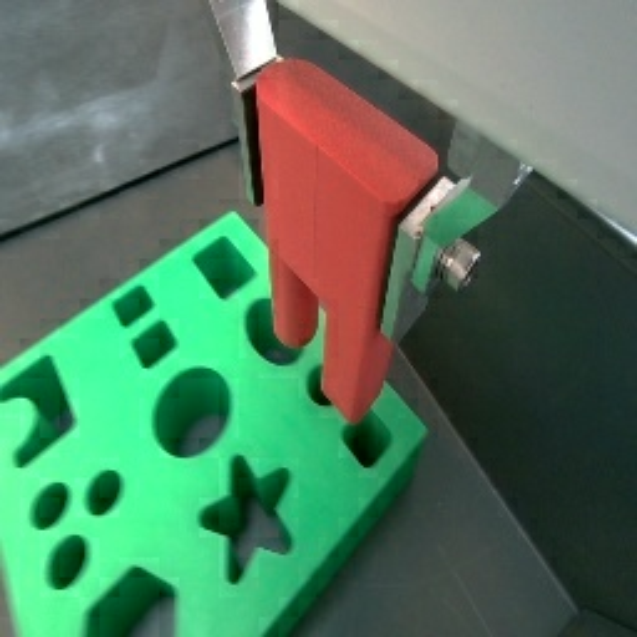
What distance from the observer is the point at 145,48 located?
47.5 cm

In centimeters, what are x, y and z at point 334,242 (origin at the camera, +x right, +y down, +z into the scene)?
(0.8, -1.9, 12.8)

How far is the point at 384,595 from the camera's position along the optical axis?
249mm

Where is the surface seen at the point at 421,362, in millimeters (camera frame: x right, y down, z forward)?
(93, 27, 324)

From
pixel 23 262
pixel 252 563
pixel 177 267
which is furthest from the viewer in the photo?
pixel 23 262

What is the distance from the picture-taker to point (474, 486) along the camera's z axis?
0.281 metres

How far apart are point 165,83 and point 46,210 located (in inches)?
7.12

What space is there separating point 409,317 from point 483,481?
0.661 feet

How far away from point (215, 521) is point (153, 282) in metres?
0.160

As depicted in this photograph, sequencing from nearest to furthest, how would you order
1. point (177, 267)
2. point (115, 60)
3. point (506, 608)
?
point (506, 608), point (177, 267), point (115, 60)

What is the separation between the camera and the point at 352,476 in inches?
9.33

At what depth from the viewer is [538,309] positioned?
0.236 m

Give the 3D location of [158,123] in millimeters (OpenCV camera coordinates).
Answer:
(-190, -182, 478)

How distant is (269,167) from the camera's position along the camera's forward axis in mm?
138

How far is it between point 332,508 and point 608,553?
160 millimetres

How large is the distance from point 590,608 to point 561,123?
265 mm

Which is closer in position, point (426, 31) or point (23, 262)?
point (426, 31)

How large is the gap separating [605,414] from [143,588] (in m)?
0.277

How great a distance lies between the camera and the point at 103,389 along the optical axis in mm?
273

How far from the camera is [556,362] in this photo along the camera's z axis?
0.231 metres

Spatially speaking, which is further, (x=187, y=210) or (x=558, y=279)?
(x=187, y=210)

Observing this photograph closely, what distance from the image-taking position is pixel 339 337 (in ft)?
0.499
